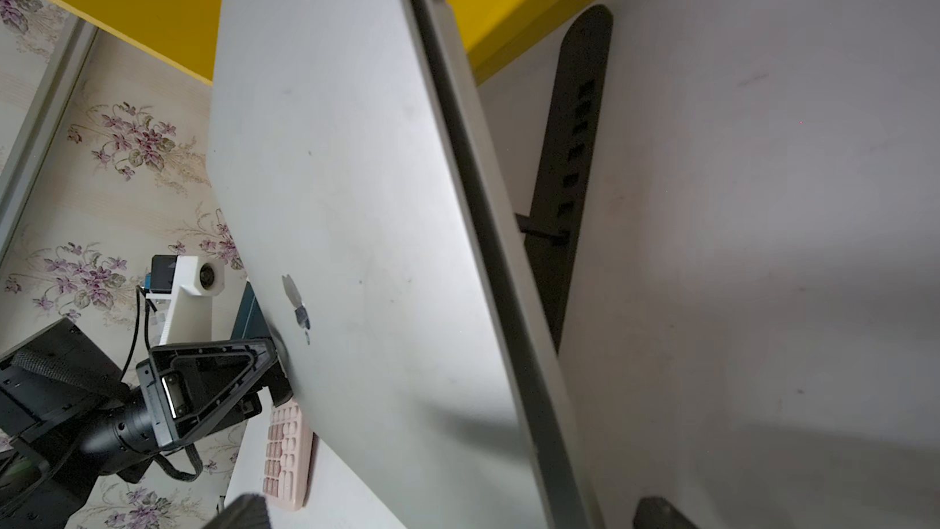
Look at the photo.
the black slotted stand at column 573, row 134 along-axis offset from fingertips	13.7 cm
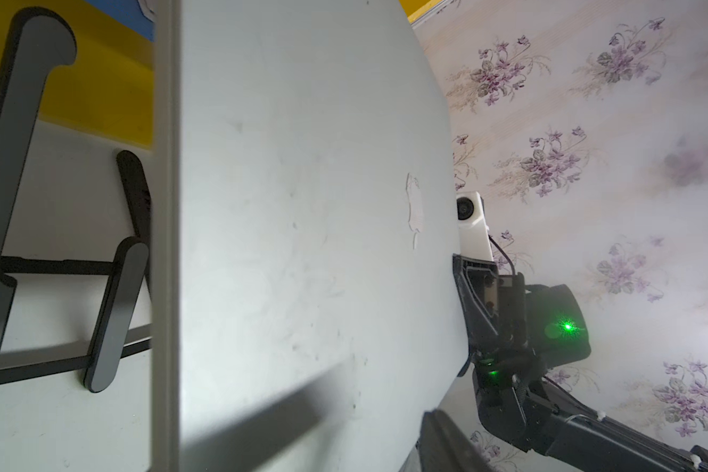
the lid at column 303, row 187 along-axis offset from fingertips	1.9 cm
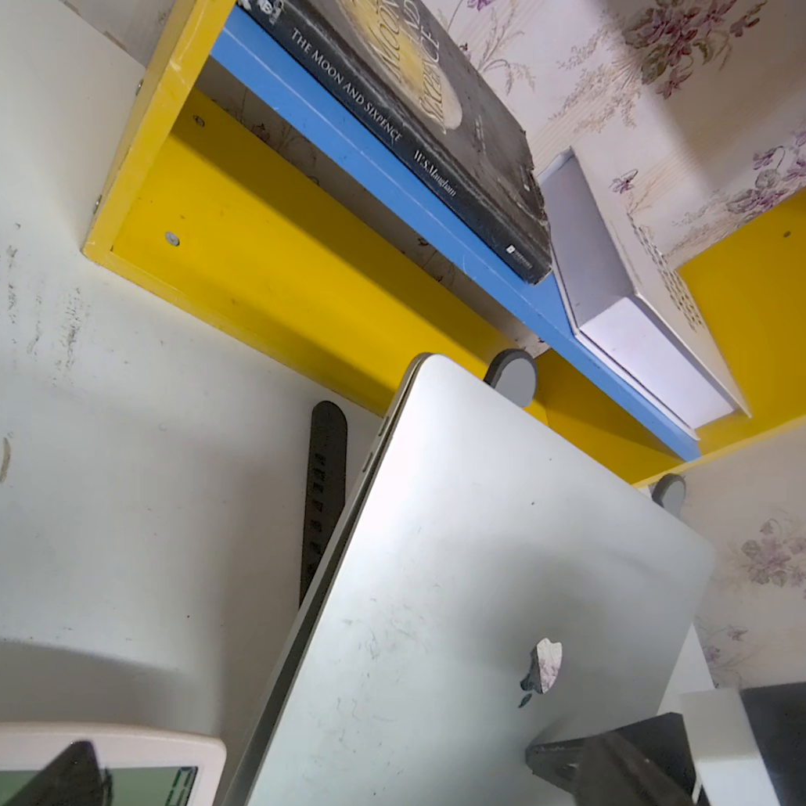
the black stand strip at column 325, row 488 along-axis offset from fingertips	24.3 cm
